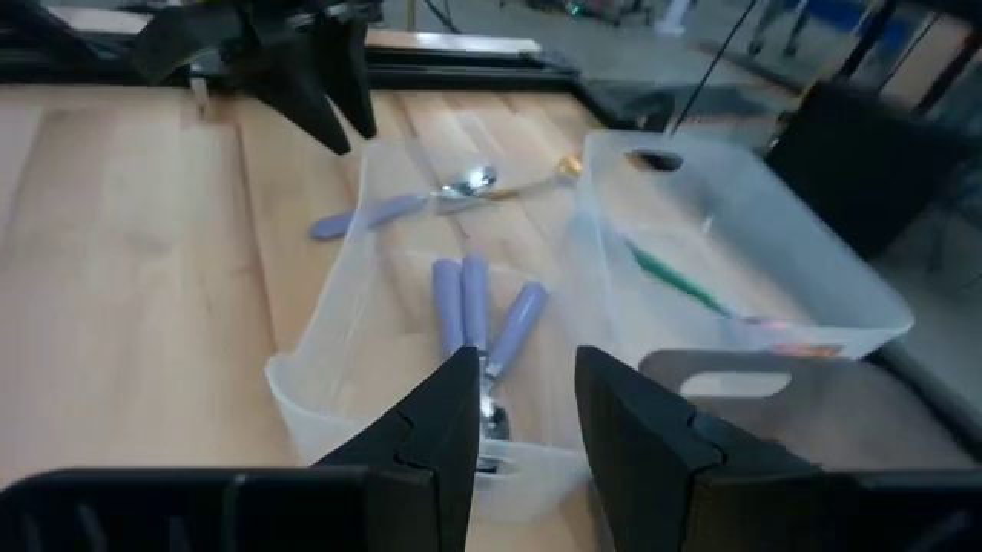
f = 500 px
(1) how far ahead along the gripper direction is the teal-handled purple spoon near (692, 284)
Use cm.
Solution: around 25.7 cm
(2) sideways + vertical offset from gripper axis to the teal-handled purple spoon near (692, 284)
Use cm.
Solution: right: 14.5 cm, down: 8.2 cm
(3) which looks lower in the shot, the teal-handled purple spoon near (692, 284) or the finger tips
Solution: the finger tips
